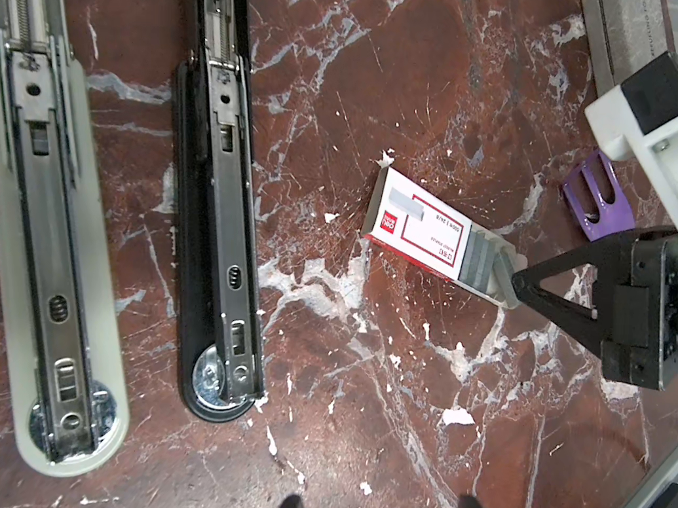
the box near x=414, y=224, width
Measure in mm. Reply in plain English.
A grasp on the box near x=414, y=224 requires a jaw opening of about 42 millimeters.
